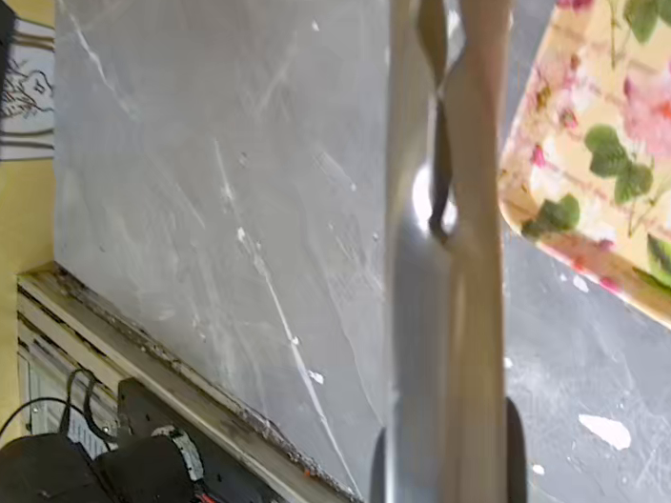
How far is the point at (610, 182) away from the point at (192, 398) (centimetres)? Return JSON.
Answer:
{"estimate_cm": 37.6}
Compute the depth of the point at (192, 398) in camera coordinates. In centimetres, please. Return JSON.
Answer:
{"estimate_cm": 53.4}
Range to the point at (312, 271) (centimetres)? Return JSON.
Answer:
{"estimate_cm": 42.6}
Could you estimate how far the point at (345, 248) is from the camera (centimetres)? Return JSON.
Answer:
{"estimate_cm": 40.1}
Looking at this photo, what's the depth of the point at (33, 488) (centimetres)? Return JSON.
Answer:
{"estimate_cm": 44.5}
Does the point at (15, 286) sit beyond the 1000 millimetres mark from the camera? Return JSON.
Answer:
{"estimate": false}
